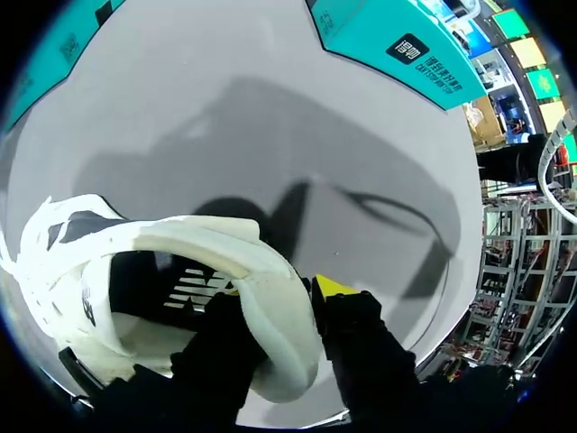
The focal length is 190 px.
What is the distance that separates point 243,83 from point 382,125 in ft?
0.595

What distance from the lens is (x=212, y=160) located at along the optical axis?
149 millimetres

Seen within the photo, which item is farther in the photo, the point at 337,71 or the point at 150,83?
the point at 337,71

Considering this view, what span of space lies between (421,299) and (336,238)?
0.746 ft

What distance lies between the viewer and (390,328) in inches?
8.56

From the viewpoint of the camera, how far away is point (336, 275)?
0.608 ft

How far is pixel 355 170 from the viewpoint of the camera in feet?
0.648

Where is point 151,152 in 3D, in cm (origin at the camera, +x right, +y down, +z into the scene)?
(-12.2, -4.9, 13.0)

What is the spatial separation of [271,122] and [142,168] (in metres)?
0.127

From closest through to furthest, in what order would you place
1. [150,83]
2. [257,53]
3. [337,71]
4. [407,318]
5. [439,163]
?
[150,83]
[257,53]
[337,71]
[407,318]
[439,163]

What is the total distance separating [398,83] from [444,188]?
0.213 meters

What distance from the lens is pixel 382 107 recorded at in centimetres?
22.2

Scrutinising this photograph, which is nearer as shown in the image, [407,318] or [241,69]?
[241,69]

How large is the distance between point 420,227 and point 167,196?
1.043 ft

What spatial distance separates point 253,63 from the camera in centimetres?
16.2

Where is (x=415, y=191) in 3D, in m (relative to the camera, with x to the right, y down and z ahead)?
(0.182, -0.024, 0.236)

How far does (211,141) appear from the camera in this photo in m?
0.149

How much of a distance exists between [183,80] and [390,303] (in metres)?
0.366

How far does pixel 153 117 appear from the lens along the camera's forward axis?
0.129 m

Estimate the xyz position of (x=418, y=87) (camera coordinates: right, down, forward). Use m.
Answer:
(0.244, -0.230, 0.247)

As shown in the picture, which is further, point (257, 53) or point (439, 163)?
point (439, 163)

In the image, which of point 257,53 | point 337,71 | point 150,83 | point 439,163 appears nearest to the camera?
point 150,83

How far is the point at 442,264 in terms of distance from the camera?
26.9 cm
